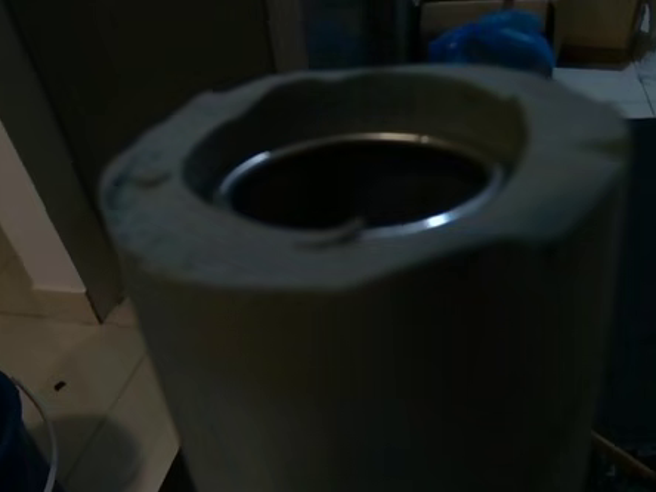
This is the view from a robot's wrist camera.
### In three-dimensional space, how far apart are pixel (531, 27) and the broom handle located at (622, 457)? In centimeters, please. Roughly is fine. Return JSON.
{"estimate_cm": 104}

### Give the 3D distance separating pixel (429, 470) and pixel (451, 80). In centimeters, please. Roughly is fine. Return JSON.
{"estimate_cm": 5}

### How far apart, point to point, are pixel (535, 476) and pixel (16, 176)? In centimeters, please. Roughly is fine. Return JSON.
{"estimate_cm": 106}

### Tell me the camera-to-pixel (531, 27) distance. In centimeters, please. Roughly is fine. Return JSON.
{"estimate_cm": 138}

